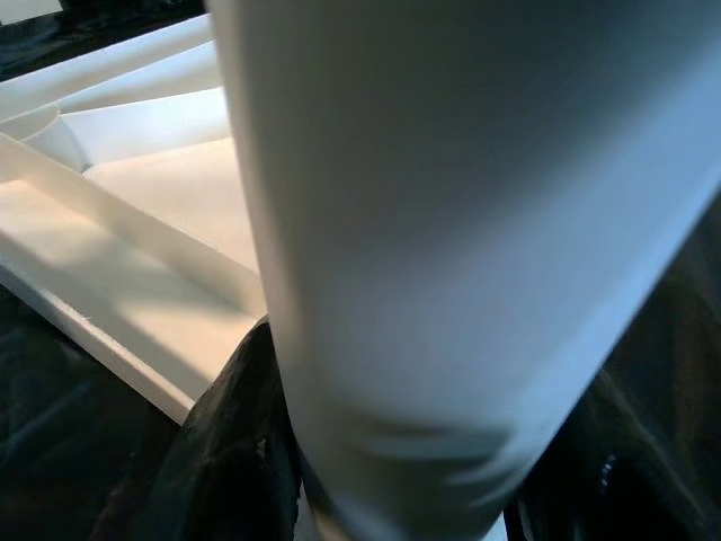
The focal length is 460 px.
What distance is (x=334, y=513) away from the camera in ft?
0.22

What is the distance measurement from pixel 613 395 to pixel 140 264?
193 mm

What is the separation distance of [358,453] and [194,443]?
0.02 meters

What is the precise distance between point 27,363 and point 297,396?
0.481 feet

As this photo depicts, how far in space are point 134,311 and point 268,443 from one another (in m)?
0.14

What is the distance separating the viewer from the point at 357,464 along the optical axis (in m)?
0.06

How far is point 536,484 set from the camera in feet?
0.20

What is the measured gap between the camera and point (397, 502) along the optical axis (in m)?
0.06

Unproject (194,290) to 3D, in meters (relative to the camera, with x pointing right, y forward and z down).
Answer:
(-0.069, 0.189, 0.010)

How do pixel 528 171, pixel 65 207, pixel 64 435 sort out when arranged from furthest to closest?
pixel 65 207 → pixel 64 435 → pixel 528 171

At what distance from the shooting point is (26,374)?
0.516 feet

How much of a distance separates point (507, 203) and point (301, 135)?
25mm

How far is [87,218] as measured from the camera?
0.22 m

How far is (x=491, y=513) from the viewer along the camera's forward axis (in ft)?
0.21

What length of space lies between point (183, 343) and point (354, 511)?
11.8 centimetres

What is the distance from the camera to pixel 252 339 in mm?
72

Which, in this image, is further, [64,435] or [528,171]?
[64,435]

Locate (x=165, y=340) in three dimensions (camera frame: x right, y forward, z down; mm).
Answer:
(-71, 165, 27)

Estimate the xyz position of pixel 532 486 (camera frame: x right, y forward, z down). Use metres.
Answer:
(0.023, 0.061, 0.030)

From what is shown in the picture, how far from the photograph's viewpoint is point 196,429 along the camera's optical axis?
6.3 centimetres

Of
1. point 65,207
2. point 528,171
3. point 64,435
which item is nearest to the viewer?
point 528,171

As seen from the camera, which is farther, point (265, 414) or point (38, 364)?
point (38, 364)

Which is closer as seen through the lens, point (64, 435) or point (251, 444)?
point (251, 444)
